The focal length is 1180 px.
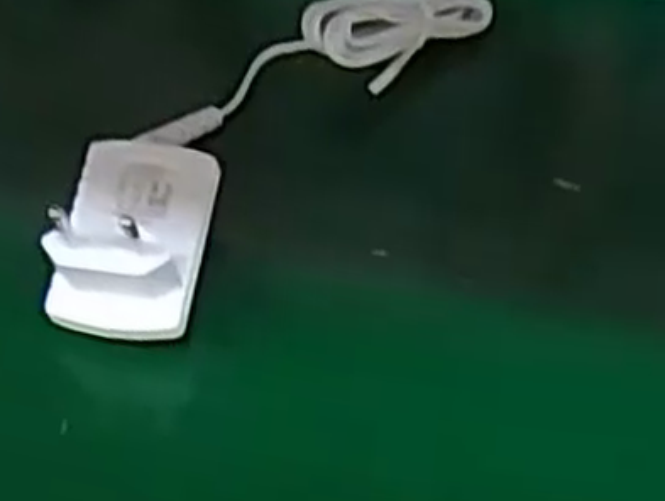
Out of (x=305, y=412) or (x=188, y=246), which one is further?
(x=305, y=412)

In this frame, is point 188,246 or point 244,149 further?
point 244,149

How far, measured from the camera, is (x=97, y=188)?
0.35m

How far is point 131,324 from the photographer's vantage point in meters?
0.33

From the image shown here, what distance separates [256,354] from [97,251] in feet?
0.52

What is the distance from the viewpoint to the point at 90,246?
12.83 inches

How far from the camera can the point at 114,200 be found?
353mm

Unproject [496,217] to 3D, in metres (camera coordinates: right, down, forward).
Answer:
(0.074, -0.015, 0.529)

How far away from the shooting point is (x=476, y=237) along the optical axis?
1.726ft

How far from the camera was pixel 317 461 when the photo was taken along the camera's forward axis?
48.9cm

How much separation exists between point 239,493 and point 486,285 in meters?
0.14

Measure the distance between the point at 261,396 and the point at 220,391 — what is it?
0.02 m

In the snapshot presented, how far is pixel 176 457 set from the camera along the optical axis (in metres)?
0.46

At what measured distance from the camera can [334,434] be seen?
492 millimetres

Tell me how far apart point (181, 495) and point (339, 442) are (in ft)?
0.23

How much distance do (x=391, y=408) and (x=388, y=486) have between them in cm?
3.3

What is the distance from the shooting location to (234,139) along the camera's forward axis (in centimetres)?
47.6

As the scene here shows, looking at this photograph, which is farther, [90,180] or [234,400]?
[234,400]

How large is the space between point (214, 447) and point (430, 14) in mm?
187

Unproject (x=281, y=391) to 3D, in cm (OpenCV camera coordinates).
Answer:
(-2.1, 5.8, 48.3)

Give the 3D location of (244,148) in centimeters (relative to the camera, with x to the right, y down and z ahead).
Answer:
(-3.4, -4.0, 47.6)
